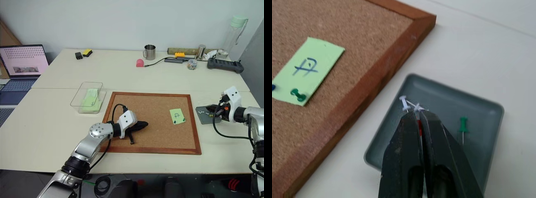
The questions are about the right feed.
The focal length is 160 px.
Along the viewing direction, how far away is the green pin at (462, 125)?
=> 0.138 m
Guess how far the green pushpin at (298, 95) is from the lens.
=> 0.148 m
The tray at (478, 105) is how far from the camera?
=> 0.143 m
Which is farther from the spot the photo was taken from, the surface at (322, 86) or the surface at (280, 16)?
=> the surface at (280, 16)
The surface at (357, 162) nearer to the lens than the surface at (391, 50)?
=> yes
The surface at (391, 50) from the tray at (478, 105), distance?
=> 0.100 m
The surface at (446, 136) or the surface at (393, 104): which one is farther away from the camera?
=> the surface at (393, 104)
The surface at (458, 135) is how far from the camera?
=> 0.137 m
